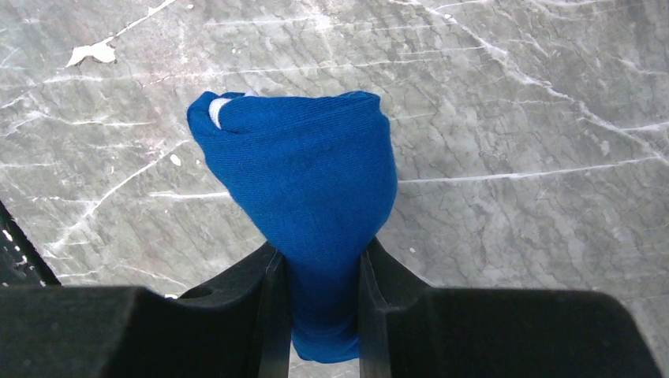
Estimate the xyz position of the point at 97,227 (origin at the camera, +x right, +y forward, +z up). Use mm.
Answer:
(-175, 244, -29)

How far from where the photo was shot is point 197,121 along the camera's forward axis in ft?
0.30

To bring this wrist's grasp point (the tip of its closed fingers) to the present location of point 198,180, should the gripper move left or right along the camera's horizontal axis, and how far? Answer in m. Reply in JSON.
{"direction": "left", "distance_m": 0.091}

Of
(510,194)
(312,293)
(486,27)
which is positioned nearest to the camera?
(312,293)

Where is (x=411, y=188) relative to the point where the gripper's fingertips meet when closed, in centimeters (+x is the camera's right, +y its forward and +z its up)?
(5.2, 7.6, 1.8)

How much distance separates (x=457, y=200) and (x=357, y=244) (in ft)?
0.47

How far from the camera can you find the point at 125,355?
0.03m

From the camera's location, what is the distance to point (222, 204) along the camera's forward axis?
235 mm

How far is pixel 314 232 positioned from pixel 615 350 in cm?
7.5

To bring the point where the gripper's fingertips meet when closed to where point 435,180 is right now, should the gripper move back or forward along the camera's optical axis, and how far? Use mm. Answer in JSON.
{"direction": "forward", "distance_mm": 74}

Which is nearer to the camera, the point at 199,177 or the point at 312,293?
the point at 312,293

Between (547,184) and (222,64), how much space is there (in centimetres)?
22.1

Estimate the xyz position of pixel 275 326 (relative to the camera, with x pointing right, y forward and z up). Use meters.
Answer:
(-0.016, 0.086, -0.035)

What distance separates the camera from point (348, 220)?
0.10 meters

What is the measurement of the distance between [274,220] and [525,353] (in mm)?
76

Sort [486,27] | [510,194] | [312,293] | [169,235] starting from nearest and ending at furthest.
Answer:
[312,293] < [486,27] < [510,194] < [169,235]

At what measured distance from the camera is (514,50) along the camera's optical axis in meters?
0.20

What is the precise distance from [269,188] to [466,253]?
7.18 inches

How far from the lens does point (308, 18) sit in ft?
0.67

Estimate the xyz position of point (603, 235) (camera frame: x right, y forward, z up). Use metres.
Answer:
(0.175, 0.225, -0.032)

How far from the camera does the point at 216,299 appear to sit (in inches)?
2.62

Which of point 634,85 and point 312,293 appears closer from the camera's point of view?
point 312,293

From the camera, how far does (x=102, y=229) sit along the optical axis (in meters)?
0.24

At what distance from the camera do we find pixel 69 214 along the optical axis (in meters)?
0.24

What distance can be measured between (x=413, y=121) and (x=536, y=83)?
7.6 centimetres

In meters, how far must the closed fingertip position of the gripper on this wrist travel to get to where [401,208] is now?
0.09

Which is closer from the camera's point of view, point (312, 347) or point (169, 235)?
point (312, 347)
